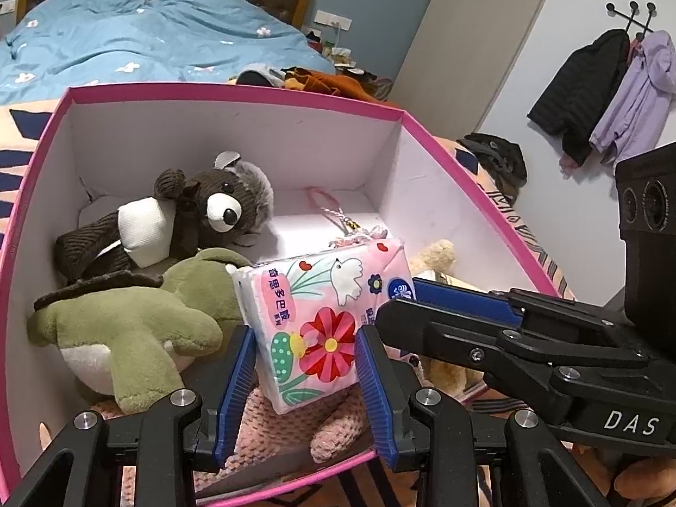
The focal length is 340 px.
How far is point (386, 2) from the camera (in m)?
1.735
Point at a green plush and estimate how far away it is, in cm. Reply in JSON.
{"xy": [125, 331], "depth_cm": 11.3}
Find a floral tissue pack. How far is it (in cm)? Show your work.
Position in the image: (306, 306)
Edges: (316, 254), (348, 386)
Apparent span = sqrt((348 - 316)^2 + (386 - 254)^2) = 136 px
Real span: about 5.1 cm
Distance from the camera = focal length * real span / apparent span = 340 * 5.1 / 136 = 12.7 cm
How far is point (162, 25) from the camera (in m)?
1.007
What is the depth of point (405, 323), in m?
0.113
